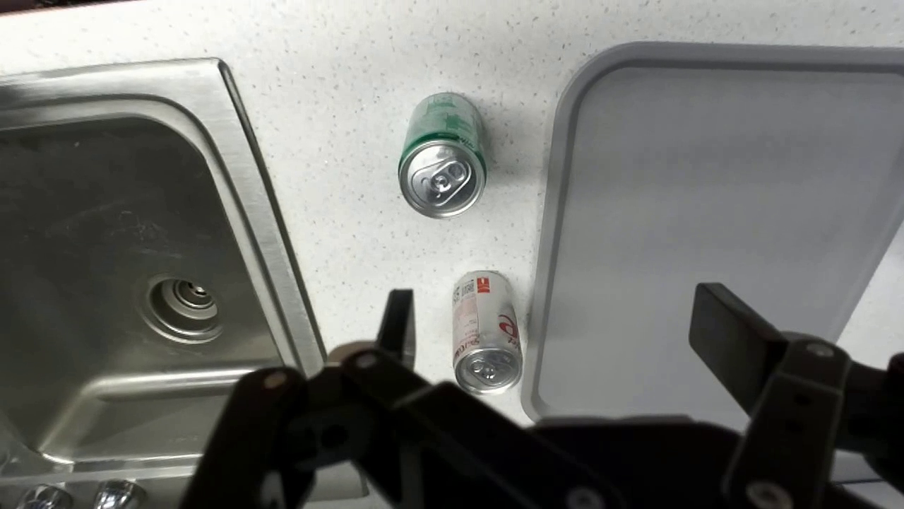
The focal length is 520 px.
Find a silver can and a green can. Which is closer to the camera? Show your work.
Silver can: pixel (488, 361), depth: about 40.4 cm
Green can: pixel (441, 163), depth: about 31.8 cm
Depths: 31.8 < 40.4
Closer to the camera: green can
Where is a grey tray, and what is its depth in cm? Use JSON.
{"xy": [726, 165], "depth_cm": 42.5}
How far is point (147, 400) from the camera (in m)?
0.709
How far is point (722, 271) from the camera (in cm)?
48.1
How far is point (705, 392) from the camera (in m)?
0.565
